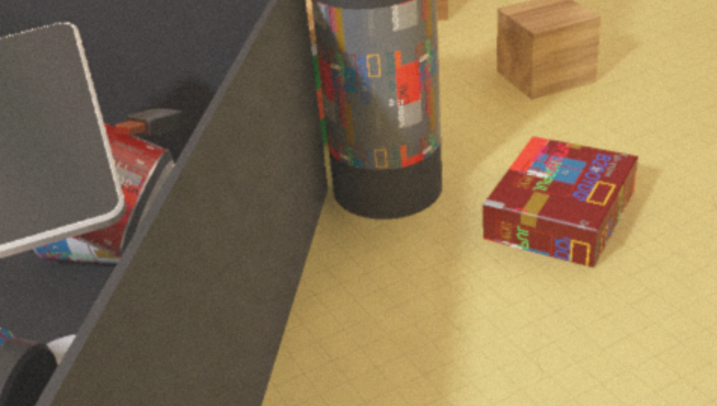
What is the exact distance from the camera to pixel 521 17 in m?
0.69

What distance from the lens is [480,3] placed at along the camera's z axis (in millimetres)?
858

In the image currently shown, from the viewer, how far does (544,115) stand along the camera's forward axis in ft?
2.21

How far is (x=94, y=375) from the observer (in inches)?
10.34

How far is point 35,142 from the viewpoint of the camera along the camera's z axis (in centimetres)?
41.1

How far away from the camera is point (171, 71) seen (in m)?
0.57

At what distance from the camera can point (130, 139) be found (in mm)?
464

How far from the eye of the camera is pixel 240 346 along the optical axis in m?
0.41

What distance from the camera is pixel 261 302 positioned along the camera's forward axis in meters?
0.45
